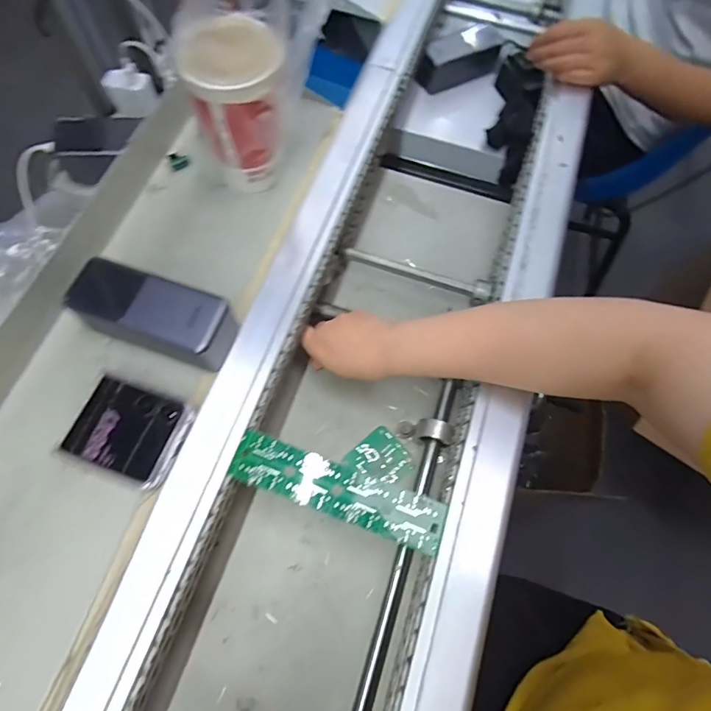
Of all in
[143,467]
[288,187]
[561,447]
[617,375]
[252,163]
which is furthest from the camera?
[561,447]

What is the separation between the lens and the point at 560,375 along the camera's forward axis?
1.163 ft

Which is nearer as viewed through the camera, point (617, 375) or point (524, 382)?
point (617, 375)

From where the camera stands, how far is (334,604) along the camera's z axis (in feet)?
1.47

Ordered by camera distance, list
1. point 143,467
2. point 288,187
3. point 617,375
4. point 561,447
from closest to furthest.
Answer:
point 617,375
point 143,467
point 288,187
point 561,447

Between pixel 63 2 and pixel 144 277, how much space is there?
1.413 ft

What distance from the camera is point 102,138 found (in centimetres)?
52.2

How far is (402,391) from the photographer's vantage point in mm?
525

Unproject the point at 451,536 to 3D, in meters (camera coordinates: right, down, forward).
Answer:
(0.078, 0.146, 0.369)

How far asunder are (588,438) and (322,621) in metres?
0.66

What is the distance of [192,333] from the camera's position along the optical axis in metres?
0.38

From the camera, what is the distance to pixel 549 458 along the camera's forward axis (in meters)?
0.98

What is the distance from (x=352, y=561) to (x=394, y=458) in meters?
0.11

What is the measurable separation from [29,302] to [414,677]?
0.42 m

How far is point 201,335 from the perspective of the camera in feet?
1.24

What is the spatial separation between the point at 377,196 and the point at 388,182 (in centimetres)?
2.4

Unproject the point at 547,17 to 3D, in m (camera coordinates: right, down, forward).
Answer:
(0.310, -0.544, 0.736)

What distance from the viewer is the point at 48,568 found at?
0.34 m

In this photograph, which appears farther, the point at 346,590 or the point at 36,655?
the point at 346,590

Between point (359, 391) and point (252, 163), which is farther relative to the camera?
point (359, 391)

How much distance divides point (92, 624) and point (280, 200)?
0.41 meters

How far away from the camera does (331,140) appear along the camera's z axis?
0.52 metres

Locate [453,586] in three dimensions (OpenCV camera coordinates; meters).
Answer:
(0.075, 0.177, 0.351)
